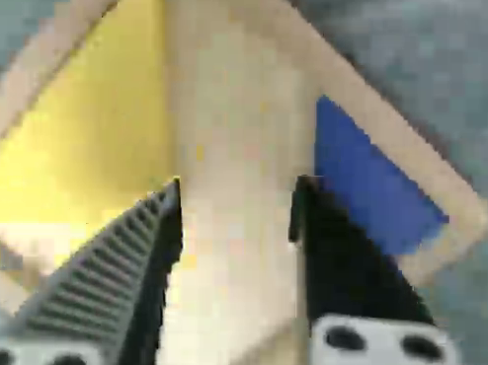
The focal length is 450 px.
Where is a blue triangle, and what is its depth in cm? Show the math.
Position in the image: (366, 183)
Opposite edges: (316, 134), (423, 240)
Apparent span = sqrt((423 - 316)**2 + (240 - 134)**2) = 151 px
Real span ~ 4.3 cm
Distance from the camera = focal length * real span / apparent span = 450 * 4.3 / 151 = 12.8 cm
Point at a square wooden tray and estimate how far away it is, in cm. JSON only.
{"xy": [238, 6], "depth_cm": 11.3}
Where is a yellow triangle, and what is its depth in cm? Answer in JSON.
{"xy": [90, 114], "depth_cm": 12.3}
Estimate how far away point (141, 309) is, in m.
0.09
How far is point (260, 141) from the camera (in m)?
0.13
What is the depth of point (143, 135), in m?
0.13
